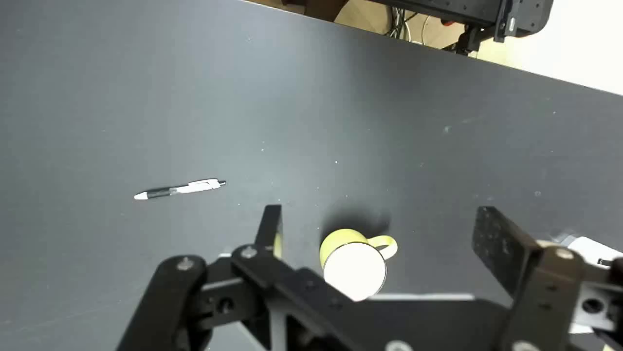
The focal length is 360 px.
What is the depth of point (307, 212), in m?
0.598
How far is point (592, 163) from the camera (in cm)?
64.0
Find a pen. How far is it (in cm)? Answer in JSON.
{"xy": [206, 184], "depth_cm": 57.2}
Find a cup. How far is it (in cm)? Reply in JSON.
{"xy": [351, 256], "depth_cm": 52.5}
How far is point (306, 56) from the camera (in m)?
0.556
